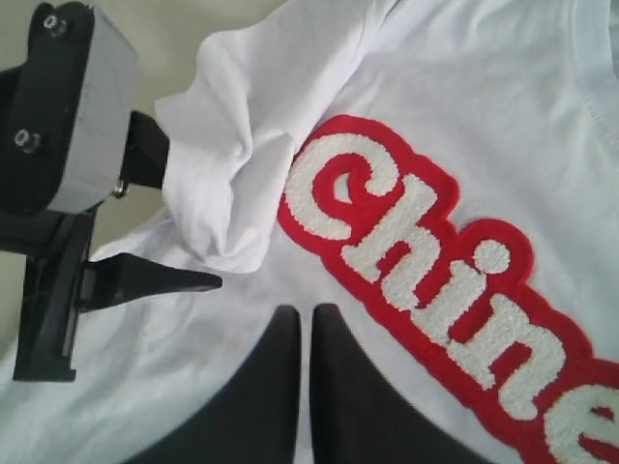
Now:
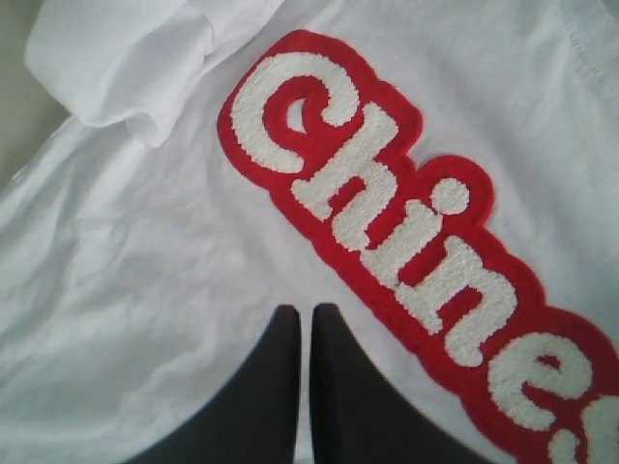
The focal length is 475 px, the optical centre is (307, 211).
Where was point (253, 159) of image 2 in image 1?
[306, 229]
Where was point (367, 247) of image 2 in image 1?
[416, 307]
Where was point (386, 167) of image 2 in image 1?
[428, 231]
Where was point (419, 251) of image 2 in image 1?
[466, 309]
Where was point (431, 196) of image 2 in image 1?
[474, 257]
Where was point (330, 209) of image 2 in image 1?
[378, 271]
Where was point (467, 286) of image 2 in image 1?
[516, 342]
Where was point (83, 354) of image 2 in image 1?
[154, 416]
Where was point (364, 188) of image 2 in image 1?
[409, 251]
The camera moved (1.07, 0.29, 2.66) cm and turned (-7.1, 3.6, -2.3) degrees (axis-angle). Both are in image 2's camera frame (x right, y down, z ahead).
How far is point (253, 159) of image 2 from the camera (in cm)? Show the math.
Match in image 1: (306, 229)
Lens distortion: small
Corrected for the turn = (306, 229) rotated by (7.1, -3.6, 2.3) degrees = (276, 169)
Disparity in x = 276 - 253 = 23 px
Pixels from centre = 276 - 307 = -31 px
Depth = (focal length · move right - pixels from centre · move ahead) / disparity = (475 · 1.07 - (-31) · 2.66) / 23 = (508.25 - (-82.46)) / 23 = 590.71 / 23 = 25.7 cm
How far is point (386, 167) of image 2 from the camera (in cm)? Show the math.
Match in image 1: (428, 231)
Lens distortion: small
Corrected for the turn = (428, 231) rotated by (7.1, -3.6, 2.3) degrees = (397, 176)
Disparity in x = 397 - 386 = 11 px
Pixels from centre = 397 - 307 = 90 px
Depth = (focal length · move right - pixels from centre · move ahead) / disparity = (475 · 1.07 - 90 · 2.66) / 11 = (508.25 - 239.4) / 11 = 268.85 / 11 = 24.4 cm
